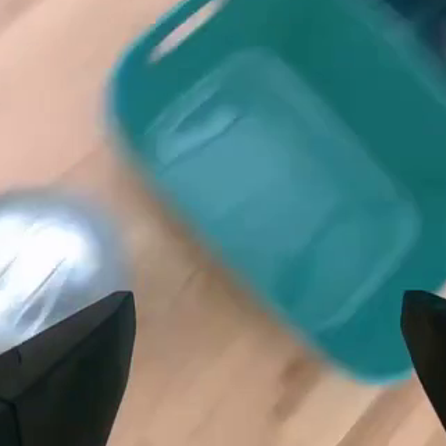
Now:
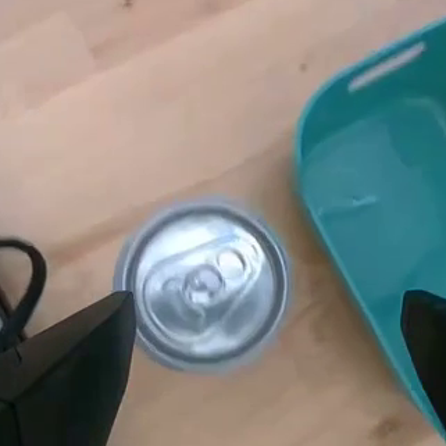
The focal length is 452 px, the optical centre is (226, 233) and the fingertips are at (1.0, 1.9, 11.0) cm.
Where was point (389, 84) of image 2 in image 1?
[205, 43]
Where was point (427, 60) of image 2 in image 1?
[231, 11]
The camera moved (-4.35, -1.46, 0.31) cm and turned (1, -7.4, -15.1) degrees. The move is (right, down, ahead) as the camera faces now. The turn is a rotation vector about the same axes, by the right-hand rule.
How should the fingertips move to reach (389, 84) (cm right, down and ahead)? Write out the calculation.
Match in image 1: (205, 43)
Lens distortion: small
Without the rotation = (205, 43) rotated by (-1, 7.4, 15.1) degrees = (312, 59)
Shift in x = 312 - 389 = -77 px
Pixels from centre = 312 - 226 = 86 px
Depth = (focal length * move right - pixels from centre * move ahead) / shift = (452 * (-4.35) - 86 * 0.31) / (-77) = (-1966.2 - 26.66) / (-77) = -1992.86 / (-77) = 25.9 cm
Right of the camera ≈ 9.5 cm
Down from the camera ≈ -8.7 cm
From the fingertips = (right, down, depth) - fingertips = (9.5, -8.7, 25.9) - (1.0, 1.9, 11.0) = (8.5, -10.6, 14.9) cm
If I closed now, would that point be between the fingertips? no
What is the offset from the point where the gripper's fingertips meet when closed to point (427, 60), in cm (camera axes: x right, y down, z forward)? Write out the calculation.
Match in image 1: (231, 11)
Lens distortion: small
Without the rotation = (231, 11) rotated by (-1, 7.4, 15.1) degrees = (346, 33)
Shift in x = 346 - 427 = -81 px
Pixels from centre = 346 - 226 = 120 px
Depth = (focal length * move right - pixels from centre * move ahead) / shift = (452 * (-4.35) - 120 * 0.31) / (-81) = (-1966.2 - 37.2) / (-81) = -2003.4 / (-81) = 24.7 cm
Right of the camera ≈ 11.2 cm
Down from the camera ≈ -9.6 cm
From the fingertips = (right, down, depth) - fingertips = (11.2, -9.6, 24.7) - (1.0, 1.9, 11.0) = (10.2, -11.5, 13.7) cm
If I closed now, would that point be between the fingertips? no
